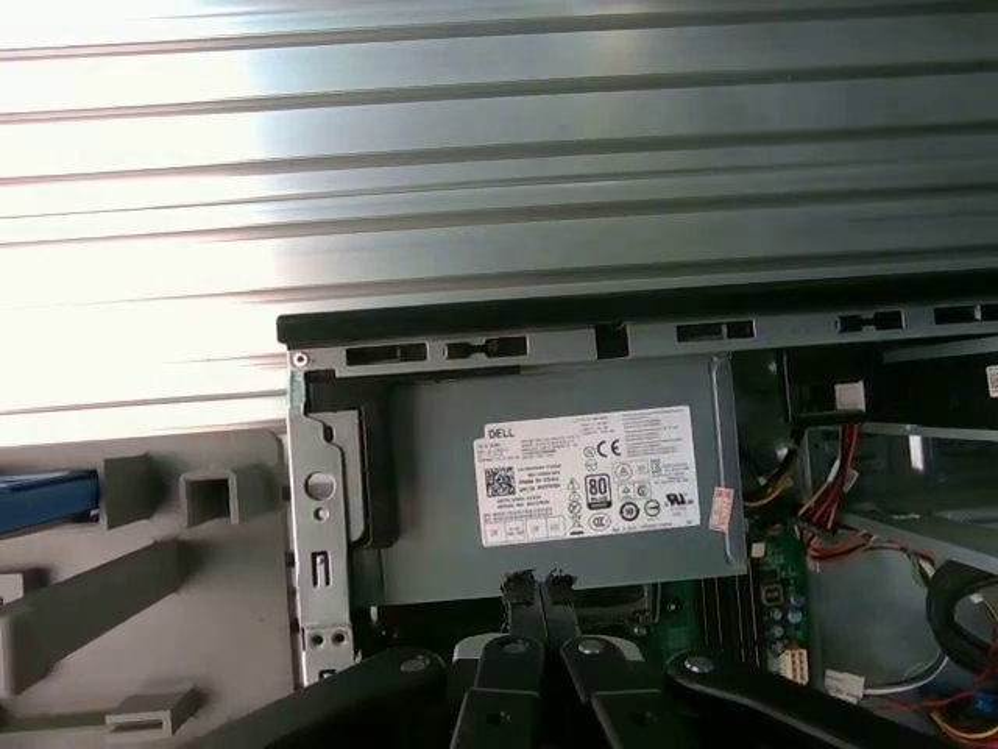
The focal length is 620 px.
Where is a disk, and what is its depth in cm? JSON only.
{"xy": [47, 498], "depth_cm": 28.7}
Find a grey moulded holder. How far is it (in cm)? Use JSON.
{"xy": [142, 576], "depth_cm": 32.1}
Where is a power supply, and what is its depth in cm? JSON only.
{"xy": [548, 468], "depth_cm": 21.5}
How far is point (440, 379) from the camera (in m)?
0.213
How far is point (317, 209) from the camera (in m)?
0.373
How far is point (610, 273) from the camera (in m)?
0.376
